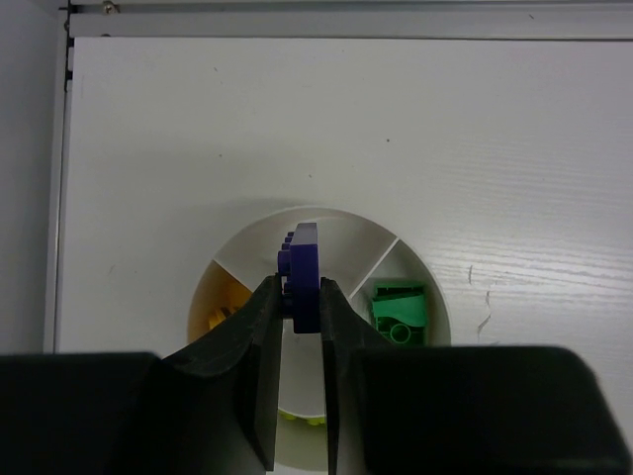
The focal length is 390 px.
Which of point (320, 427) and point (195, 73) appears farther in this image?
point (195, 73)

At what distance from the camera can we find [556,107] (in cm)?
28.4

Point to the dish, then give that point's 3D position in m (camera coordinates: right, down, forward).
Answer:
[439, 317], at (0.067, 0.044, 0.217)

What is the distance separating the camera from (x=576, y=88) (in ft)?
0.925

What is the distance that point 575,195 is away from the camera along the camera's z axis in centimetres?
28.3

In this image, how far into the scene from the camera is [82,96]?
12.90 inches

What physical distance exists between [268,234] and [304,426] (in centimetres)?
12.4

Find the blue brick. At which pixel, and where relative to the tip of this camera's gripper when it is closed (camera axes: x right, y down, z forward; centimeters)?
[302, 262], offset (0.1, -1.0, -1.9)

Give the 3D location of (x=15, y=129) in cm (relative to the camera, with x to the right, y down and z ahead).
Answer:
(-28.7, -10.2, 36.1)

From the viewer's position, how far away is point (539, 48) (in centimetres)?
28.4

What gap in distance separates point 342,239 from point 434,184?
0.305ft

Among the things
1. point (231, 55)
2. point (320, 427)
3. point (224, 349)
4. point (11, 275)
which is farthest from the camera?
point (11, 275)

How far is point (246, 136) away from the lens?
0.311 m

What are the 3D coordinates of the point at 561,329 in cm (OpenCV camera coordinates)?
(17.9, 6.8, 28.5)

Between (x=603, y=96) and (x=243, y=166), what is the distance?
0.274 m

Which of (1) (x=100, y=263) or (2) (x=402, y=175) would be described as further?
(1) (x=100, y=263)

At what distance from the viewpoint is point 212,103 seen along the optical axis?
314 millimetres

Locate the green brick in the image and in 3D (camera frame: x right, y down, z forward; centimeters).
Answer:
(398, 317), at (4.7, 4.7, 23.2)

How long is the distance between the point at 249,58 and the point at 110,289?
0.224 m

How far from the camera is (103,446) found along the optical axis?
0.100 ft
